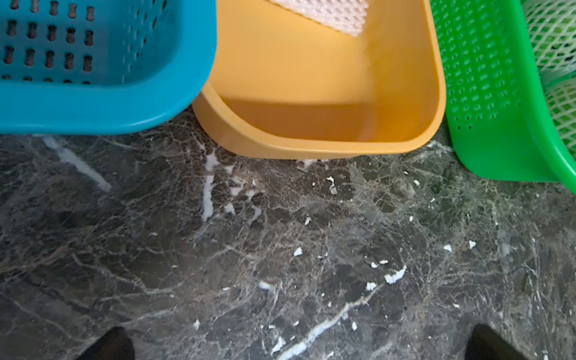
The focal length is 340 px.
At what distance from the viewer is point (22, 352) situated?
16.6 centimetres

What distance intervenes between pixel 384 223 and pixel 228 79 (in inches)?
5.86

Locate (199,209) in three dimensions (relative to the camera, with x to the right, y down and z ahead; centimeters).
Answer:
(-5.2, 1.5, 20.7)

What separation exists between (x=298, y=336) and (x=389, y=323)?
69 millimetres

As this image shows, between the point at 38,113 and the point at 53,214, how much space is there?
0.11 m

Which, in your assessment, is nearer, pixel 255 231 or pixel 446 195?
pixel 255 231

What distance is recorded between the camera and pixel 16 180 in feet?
0.57

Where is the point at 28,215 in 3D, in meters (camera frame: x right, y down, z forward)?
(-0.127, 0.015, 0.175)

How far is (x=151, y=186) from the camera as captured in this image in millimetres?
199

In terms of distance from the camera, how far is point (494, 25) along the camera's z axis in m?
0.23

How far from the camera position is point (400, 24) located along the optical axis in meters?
0.24

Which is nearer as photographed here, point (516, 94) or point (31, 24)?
point (31, 24)

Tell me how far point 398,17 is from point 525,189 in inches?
8.37

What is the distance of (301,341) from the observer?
0.22 meters

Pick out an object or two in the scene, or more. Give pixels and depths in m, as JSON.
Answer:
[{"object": "table", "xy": [292, 248], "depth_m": 0.226}]

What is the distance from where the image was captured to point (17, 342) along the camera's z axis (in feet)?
0.54

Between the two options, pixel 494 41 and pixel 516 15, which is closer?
pixel 516 15

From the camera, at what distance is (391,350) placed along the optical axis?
0.791 feet
